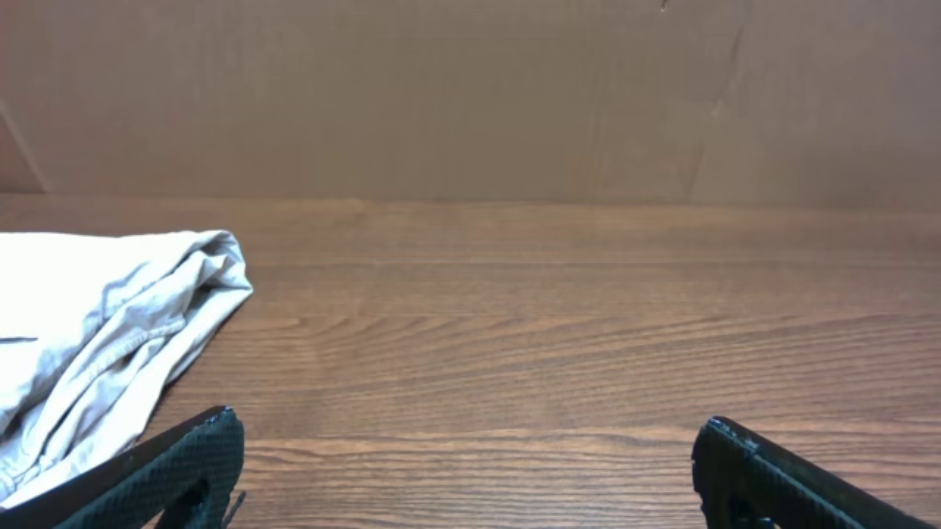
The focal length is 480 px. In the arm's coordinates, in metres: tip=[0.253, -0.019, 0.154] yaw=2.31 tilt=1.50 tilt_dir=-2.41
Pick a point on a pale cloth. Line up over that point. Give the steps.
Pale cloth: pixel (119, 301)
Where the gripper would land: below the picture
Error right in the picture ≈ -0.223 m
Error up in the picture ≈ 0.189 m
Picture right, in the arm's axes = (cos(yaw), sin(yaw)) = (cos(2.31), sin(2.31)) = (-0.674, 0.739)
Picture up, in the arm's axes = (-sin(yaw), cos(yaw)) = (-0.739, -0.674)
Move = error right × picture right + error up × picture up = -0.223 × (-0.674, 0.739) + 0.189 × (-0.739, -0.674) = (0.011, -0.292) m
New position = tip + move = (0.253, -0.019) + (0.011, -0.292) = (0.264, -0.311) m
Length of the move = √(0.011² + (-0.292)²) = 0.292 m
Lined up before moving (within 0.02 m)? 0.292 ≥ 0.02, so no
